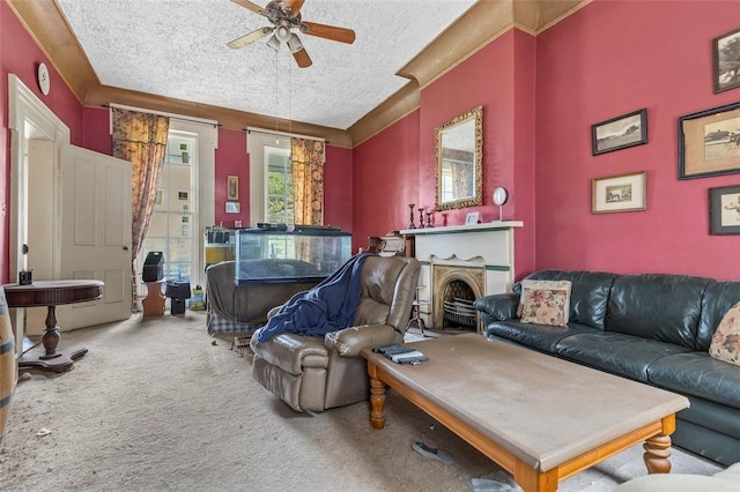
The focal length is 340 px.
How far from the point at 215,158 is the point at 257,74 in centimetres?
184

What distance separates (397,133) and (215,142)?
3.05 metres

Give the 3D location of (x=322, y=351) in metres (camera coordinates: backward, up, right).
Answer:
(-2.01, -0.62, -0.28)

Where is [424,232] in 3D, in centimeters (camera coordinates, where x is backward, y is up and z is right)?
(-430, 17, 69)

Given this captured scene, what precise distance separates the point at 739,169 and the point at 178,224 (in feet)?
21.3

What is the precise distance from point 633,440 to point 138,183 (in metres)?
6.10

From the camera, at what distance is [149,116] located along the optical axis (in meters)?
5.24

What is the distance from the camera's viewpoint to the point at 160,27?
3.60m

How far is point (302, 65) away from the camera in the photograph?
133 inches

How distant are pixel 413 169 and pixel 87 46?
4.29 m

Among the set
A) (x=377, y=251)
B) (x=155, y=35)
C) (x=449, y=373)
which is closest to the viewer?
(x=449, y=373)

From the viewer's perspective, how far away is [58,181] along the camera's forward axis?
12.7 feet

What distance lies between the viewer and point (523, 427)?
108 cm

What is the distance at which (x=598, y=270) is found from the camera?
2955mm

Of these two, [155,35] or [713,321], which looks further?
[155,35]

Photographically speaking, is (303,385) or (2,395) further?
(303,385)

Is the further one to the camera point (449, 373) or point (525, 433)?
point (449, 373)

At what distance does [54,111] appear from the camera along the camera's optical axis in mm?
3930

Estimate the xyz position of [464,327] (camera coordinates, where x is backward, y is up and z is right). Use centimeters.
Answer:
(-409, -98, 113)

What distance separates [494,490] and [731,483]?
31.1 inches

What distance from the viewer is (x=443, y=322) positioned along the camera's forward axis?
4211 mm

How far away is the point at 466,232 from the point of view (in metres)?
3.75

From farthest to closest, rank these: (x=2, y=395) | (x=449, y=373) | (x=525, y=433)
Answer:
(x=449, y=373), (x=525, y=433), (x=2, y=395)
